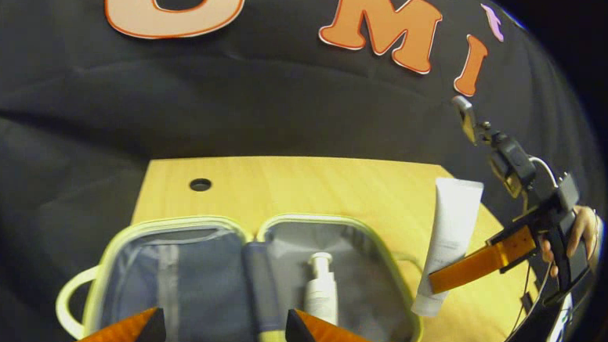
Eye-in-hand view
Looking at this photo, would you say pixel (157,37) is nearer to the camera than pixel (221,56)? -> yes
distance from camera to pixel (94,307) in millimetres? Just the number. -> 189
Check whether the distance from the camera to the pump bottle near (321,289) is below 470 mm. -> yes
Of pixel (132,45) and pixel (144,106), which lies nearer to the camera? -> pixel (132,45)
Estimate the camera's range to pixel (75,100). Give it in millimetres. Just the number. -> 386
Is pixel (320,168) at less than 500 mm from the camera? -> no
